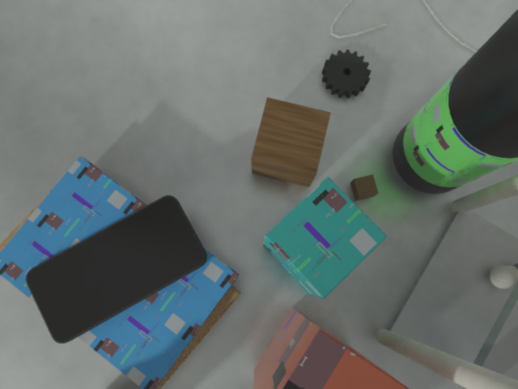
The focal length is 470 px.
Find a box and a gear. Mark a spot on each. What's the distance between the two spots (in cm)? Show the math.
Box: at (323, 239), depth ≈ 38.3 cm
Gear: at (350, 67), depth ≈ 52.9 cm
Difference in the image plane ≈ 18.5 cm
Depth difference = 52.9 − 38.3 = 14.6 cm
Straight-line distance = √(difference in the image plane² + depth difference²) = √(18.5² + 14.6²) = 23.6 cm
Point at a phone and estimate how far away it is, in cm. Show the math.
Pixel: (115, 269)
Edge pixels: (39, 311), (192, 227)
Apparent size = √((192 − 39)² + (311 − 227)²) = 175 px
Actual size ≈ 15.4 cm
Depth = focal length × actual size ÷ apparent size = 470 × 15.4 ÷ 175 = 41.4 cm
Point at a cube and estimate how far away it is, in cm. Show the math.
Pixel: (289, 142)
Edge pixels: (257, 134), (321, 150)
Apparent size = √((321 − 257)² + (150 − 134)²) = 66 px
Actual size ≈ 6.4 cm
Depth = focal length × actual size ÷ apparent size = 470 × 6.4 ÷ 66 = 45.6 cm
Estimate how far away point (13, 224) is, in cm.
50.9
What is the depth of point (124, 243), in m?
0.433
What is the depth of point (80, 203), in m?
0.448
